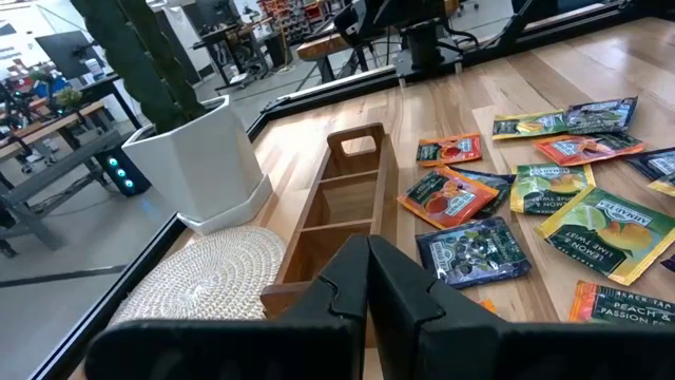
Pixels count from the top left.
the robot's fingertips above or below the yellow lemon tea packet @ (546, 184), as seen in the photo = below
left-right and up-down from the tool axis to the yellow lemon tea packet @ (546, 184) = right 17.7 cm, down 4.2 cm
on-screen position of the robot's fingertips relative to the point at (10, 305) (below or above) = above
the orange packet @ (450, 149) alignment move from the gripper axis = right 12.5 cm, down 3.7 cm
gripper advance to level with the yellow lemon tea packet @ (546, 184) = 19.6 cm
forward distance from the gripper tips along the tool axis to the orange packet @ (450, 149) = 31.6 cm
